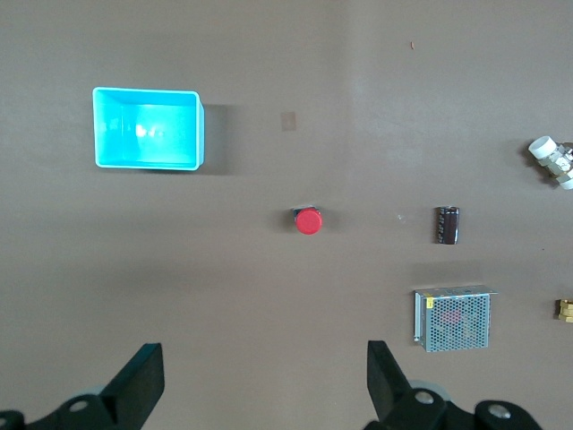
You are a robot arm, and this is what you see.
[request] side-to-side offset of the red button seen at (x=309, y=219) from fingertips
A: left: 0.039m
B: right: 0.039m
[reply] B
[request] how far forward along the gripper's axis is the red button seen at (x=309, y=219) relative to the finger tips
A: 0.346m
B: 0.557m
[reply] A
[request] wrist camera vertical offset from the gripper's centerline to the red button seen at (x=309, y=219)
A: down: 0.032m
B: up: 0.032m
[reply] B
